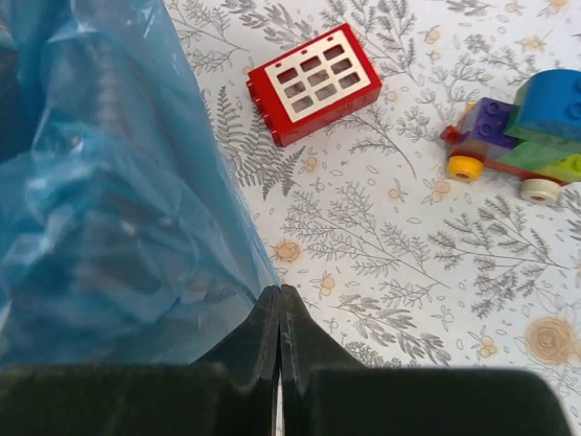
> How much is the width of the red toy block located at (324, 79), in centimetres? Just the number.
6.9
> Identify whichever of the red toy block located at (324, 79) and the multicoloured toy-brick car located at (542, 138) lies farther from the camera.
red toy block
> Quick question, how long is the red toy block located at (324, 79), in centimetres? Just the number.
10.1
